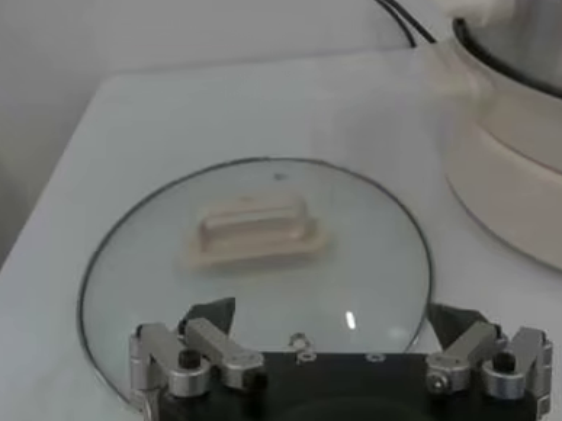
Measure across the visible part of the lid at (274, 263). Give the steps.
Actual size ≈ 27.5 cm
Endpoints: (80, 297), (423, 238)
Size in pixels = √((423 - 80)² + (297 - 238)²) = 348 px
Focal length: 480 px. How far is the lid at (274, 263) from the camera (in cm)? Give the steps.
Distance from the camera = focal length × actual size / size in pixels = 480 × 27.5 / 348 = 37.9 cm
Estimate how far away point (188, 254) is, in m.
0.363
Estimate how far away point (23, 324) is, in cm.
35.2
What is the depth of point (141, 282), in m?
0.370
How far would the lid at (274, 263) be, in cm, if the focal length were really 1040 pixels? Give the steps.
Distance from the camera = focal length × actual size / size in pixels = 1040 × 27.5 / 348 = 82.2 cm
